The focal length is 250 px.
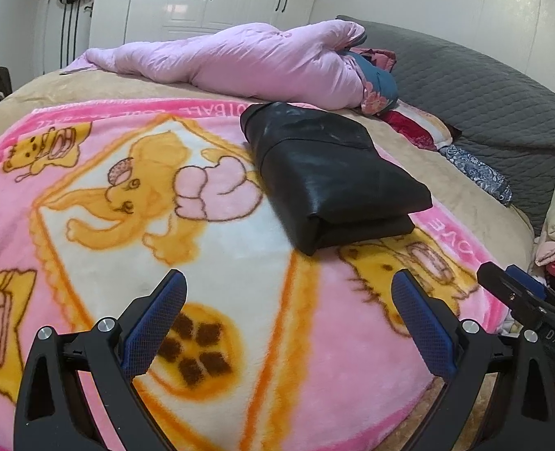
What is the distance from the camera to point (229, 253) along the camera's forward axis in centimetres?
28.7

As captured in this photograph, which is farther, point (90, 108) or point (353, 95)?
point (353, 95)

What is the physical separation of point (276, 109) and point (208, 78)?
1.818 feet

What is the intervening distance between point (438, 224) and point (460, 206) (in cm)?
22.0

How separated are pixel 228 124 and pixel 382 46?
1456 millimetres

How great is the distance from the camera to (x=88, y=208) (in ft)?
0.920

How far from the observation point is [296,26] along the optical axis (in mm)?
2213

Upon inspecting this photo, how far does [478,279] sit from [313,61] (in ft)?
2.889

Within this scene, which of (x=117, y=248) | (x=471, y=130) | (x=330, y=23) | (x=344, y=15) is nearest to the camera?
(x=117, y=248)

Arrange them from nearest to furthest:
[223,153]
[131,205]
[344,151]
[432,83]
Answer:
[131,205], [344,151], [223,153], [432,83]

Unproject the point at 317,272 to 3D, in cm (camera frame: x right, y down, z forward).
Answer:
(4.6, 5.4, 28.8)

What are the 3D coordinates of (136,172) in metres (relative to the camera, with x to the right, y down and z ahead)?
(-0.233, -0.082, 0.362)

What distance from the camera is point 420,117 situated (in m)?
0.991

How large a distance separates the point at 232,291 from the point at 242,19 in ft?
9.210

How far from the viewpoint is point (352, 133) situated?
421 mm

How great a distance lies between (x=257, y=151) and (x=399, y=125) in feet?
2.931

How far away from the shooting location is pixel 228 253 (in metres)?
0.287

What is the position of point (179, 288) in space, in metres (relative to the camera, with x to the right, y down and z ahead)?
(-0.044, 0.029, 0.106)

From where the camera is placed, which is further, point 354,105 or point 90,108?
point 354,105

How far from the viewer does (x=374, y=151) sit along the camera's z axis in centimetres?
40.4

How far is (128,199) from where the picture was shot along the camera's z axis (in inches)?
12.41

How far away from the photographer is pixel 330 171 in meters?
0.316

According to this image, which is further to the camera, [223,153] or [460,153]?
[460,153]
